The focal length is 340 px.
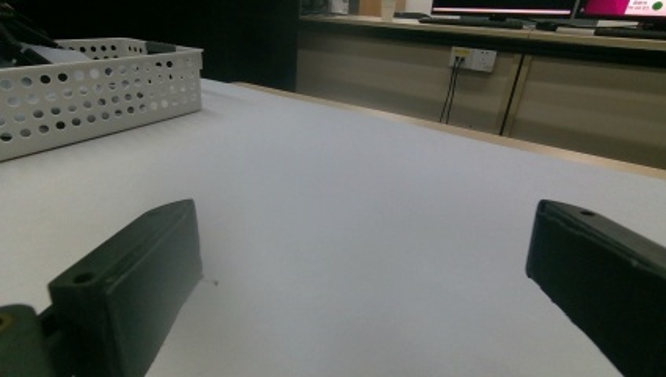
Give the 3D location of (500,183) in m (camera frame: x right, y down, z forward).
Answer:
(0.161, -0.006, 0.325)

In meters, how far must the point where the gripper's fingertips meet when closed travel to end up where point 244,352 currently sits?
0.099

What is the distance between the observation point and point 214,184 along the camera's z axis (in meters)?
0.302

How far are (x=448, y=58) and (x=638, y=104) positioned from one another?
2.163 feet

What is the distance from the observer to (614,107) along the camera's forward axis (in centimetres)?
118.4

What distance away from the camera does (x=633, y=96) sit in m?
1.148

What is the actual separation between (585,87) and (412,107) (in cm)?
63.5

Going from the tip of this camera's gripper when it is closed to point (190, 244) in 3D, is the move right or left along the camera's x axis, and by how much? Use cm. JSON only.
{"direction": "left", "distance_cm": 4.3}

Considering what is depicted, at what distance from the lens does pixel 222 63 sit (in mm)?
1129

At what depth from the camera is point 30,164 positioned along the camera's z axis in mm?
324

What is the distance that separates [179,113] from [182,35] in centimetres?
70.2

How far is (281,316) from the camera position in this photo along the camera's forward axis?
0.181m

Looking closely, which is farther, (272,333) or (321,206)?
(321,206)

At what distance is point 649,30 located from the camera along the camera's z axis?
123.3cm

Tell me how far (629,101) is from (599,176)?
1.137 metres

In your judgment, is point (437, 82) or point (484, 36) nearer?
point (484, 36)

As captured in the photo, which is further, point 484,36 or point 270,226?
point 484,36

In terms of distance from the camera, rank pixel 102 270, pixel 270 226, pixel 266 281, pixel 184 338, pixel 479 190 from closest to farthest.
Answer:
pixel 102 270 < pixel 184 338 < pixel 266 281 < pixel 270 226 < pixel 479 190

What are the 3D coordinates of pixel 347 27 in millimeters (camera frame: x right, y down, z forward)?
(74, -734, 1542)

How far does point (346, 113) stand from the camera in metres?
0.501

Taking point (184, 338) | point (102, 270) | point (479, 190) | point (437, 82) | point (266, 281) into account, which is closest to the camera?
point (102, 270)

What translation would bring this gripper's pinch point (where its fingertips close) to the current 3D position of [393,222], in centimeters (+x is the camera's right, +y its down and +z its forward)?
(3.8, 1.7, 14.8)

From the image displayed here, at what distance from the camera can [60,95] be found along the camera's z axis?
1.122 feet

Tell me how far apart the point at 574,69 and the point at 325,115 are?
3.794ft

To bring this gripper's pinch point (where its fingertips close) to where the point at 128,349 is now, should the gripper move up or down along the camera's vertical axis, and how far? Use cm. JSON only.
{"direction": "down", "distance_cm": 1.9}

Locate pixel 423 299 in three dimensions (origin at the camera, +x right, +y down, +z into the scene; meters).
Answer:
(0.052, 0.063, 0.194)

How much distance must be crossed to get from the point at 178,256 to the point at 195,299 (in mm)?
130
